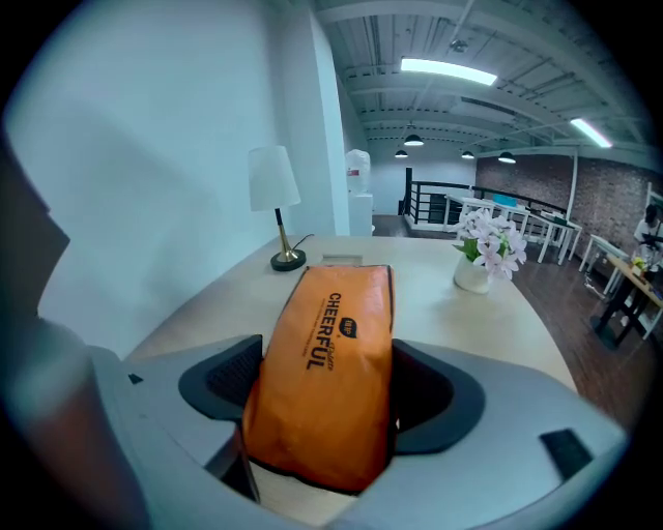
**Question:** Depth of the tissue pack at (326,352) from the viewer?
Options: 0.089 metres | 0.183 metres | 0.128 metres | 0.263 metres
**Answer:** 0.089 metres

**Question:** The spot at pixel (407,329) vs the spot at pixel (288,233): is the first one nearer the camera?
Options: No | Yes
**Answer:** Yes

**Question:** Tell me the distance from the viewpoint to the spot at pixel (252,223).
Options: 0.970 metres | 0.668 metres | 1.408 metres
**Answer:** 0.668 metres

